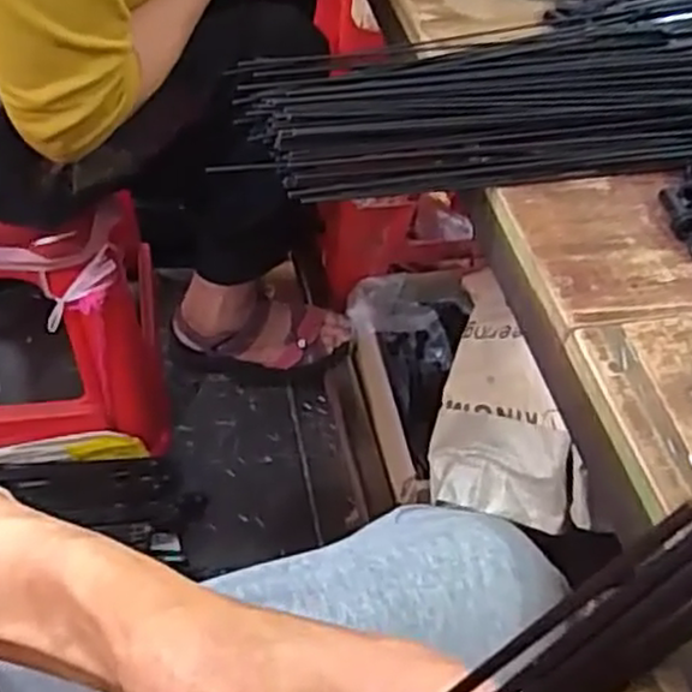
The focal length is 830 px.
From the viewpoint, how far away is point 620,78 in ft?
1.834

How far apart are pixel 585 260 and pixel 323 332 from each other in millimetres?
620

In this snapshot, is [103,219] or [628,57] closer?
[628,57]

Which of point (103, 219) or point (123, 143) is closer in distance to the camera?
point (123, 143)

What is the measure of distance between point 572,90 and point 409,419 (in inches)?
23.17

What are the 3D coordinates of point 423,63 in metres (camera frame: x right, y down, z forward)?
(0.054, -0.197, 0.561)

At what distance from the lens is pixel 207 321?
102.4 cm

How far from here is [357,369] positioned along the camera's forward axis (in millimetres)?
1117

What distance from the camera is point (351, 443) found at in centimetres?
111.1

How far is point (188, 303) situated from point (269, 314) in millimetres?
104

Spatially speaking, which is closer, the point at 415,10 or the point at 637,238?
the point at 637,238

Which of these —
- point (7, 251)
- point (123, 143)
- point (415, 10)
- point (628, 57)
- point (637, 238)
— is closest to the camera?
point (637, 238)

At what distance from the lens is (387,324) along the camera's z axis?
1.100 m

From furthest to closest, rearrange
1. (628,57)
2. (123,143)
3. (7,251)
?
1. (7,251)
2. (123,143)
3. (628,57)

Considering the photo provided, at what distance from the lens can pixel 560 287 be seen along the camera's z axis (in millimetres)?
485

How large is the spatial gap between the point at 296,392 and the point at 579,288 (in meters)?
0.816

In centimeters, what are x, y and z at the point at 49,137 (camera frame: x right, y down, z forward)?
(-23.5, -16.5, 62.5)

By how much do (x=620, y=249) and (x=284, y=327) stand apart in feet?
1.973

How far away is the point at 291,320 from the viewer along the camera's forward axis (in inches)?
41.59

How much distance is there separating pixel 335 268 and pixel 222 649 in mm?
877

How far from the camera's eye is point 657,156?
55.4 cm

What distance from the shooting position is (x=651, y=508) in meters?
0.417

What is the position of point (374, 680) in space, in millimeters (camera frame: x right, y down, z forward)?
(6, 82, 219)
